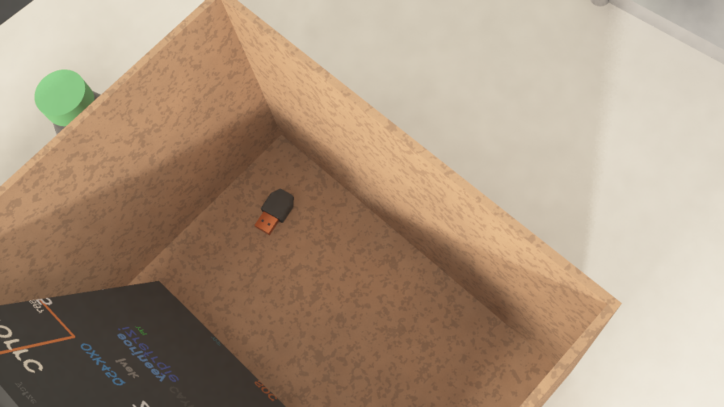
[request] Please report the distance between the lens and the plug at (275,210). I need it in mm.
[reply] 562 mm.
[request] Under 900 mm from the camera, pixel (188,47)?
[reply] Yep.
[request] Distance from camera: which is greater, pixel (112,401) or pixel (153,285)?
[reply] Pixel (153,285).
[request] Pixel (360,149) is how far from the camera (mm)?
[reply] 465 mm.
